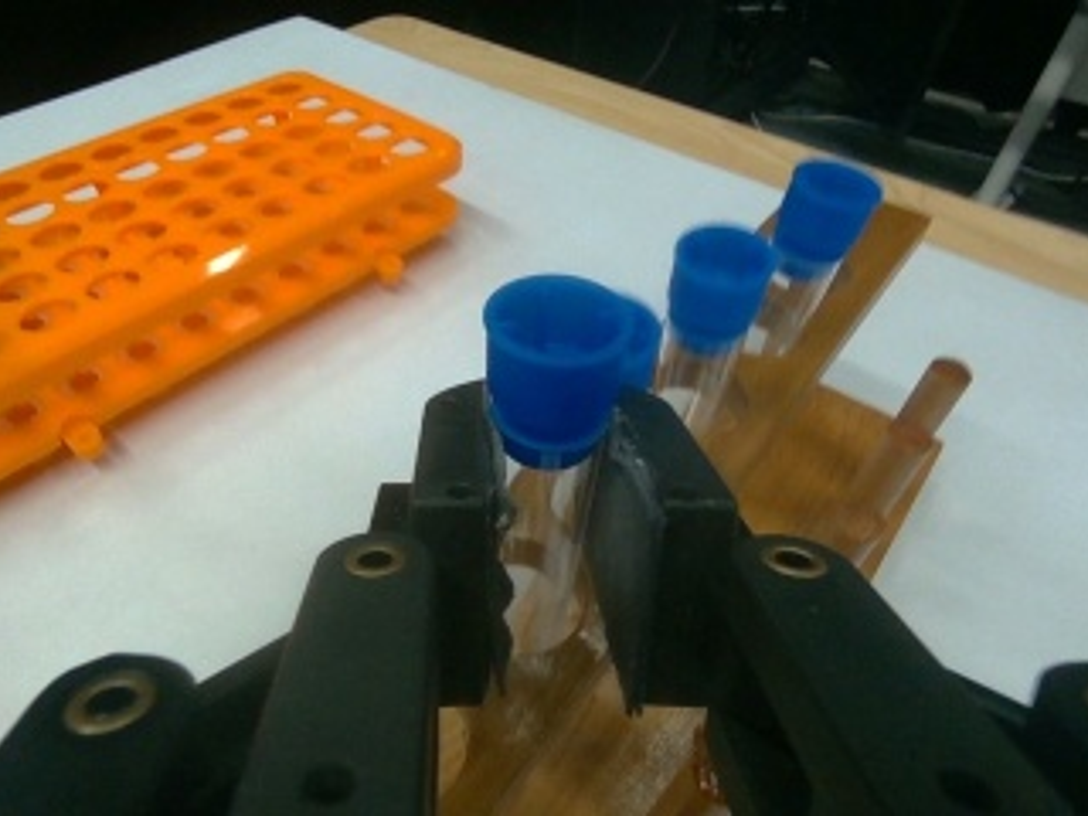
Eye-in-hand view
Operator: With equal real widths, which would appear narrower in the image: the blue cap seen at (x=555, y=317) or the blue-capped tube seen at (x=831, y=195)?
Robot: the blue-capped tube
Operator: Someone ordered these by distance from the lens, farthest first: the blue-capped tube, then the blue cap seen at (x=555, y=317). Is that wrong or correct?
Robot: correct
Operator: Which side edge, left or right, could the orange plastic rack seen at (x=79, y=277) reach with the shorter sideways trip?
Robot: left
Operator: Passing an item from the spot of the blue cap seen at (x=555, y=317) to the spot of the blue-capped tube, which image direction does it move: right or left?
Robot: right
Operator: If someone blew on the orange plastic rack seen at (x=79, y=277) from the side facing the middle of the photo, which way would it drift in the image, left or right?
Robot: left
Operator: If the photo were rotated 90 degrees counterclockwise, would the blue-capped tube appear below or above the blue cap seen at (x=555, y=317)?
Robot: above
